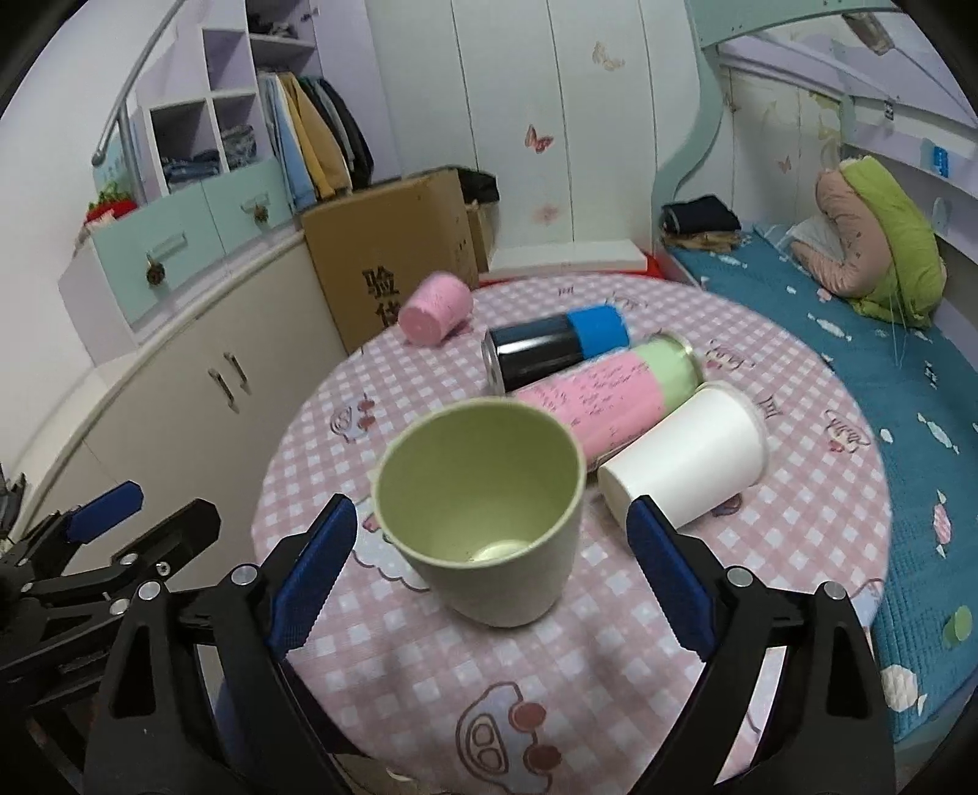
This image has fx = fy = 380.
1. What's the biggest dimension of the small pink cup near (x=439, y=304) in m?
About 0.088 m.
2. Say which is more distant from the camera: the small pink cup near (x=439, y=304) or the pale green cup near (x=480, y=487).
The small pink cup.
3. Length of the straight line joining the white cup near (x=704, y=454) and the small pink cup near (x=439, y=304) in m?
About 0.300 m.
4. distance from camera to the white cup near (x=704, y=454) in m?
About 0.170 m.
